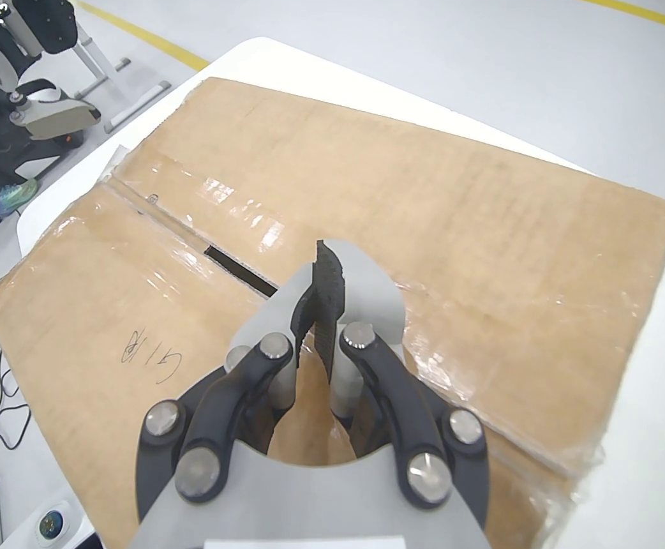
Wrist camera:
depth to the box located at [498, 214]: 13.2 centimeters
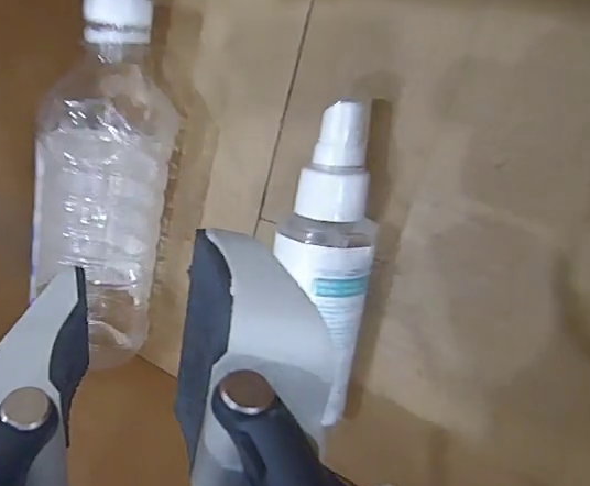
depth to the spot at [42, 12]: 23.6 centimeters
